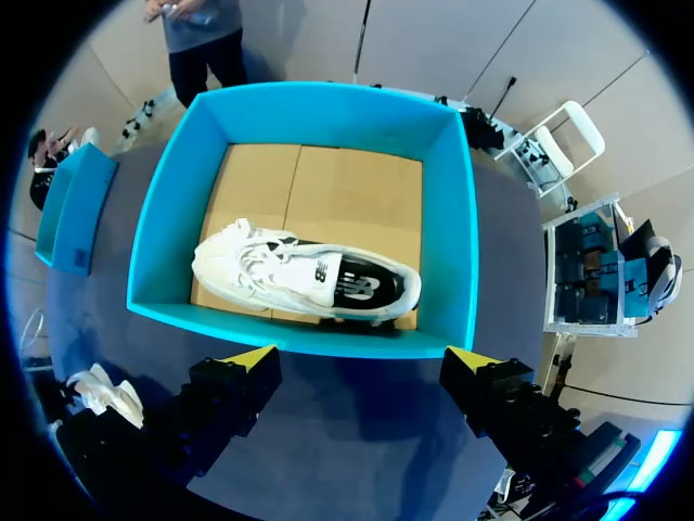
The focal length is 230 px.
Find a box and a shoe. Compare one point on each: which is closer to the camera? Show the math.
Box: at (311, 114), depth: about 26.7 cm
Shoe: at (258, 268), depth: about 22.5 cm
Comparison: 22.5 < 26.7
Closer: shoe
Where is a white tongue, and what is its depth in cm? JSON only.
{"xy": [307, 276], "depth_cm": 21.7}
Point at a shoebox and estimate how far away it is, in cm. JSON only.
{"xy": [352, 132], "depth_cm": 30.8}
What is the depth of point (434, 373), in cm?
32.1
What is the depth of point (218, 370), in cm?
6.4
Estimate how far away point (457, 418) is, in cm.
31.5
